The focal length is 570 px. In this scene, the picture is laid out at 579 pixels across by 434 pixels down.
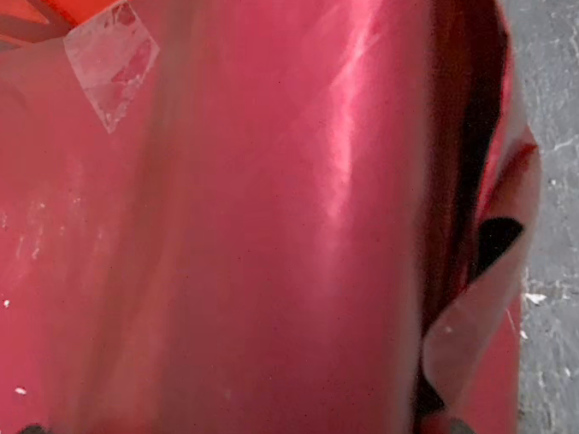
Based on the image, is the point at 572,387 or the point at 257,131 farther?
the point at 572,387

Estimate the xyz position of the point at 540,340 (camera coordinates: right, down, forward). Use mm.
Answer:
(53, 24, 132)

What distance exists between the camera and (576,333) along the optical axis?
129 millimetres

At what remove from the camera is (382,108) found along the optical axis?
71 millimetres

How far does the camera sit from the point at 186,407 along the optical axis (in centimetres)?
7.6

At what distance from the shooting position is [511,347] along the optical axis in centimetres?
12.8

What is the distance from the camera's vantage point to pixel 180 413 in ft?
0.250

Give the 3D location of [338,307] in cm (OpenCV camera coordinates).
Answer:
(0.5, 1.0, 7.0)

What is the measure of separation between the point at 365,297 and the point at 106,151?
0.208 feet

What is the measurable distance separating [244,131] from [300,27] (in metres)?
0.015

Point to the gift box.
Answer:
[499,237]

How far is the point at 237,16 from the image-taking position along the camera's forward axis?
2.94 inches

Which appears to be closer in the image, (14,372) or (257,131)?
(257,131)

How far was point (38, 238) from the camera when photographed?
0.121 m

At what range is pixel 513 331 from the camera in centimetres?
12.9

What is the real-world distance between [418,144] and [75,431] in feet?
0.230
